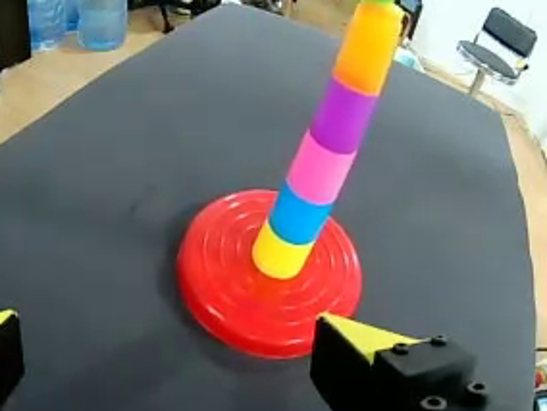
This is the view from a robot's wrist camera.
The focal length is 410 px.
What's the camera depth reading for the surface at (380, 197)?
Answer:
19.7 in
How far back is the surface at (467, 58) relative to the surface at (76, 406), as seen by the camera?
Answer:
54.5 in
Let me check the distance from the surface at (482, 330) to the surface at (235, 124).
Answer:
15.8 in
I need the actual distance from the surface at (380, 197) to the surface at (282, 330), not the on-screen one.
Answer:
9.7 in
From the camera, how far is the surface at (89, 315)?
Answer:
11.7 in
